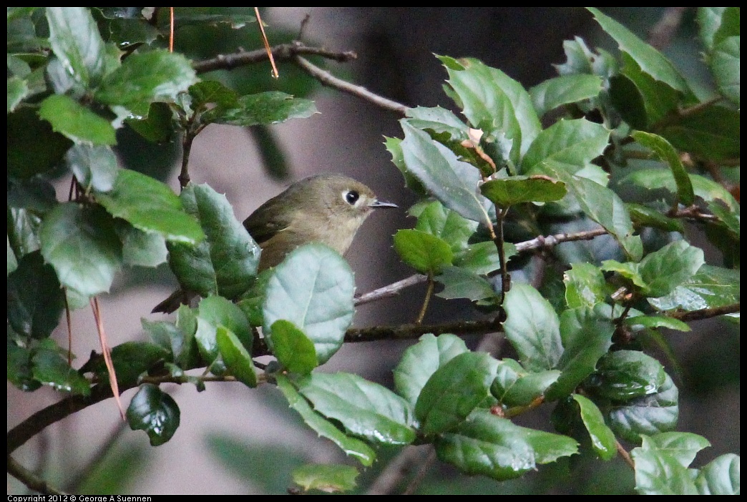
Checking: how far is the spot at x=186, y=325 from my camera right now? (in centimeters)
44.0
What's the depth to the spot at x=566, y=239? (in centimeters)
56.9
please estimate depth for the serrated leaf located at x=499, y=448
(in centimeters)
42.0
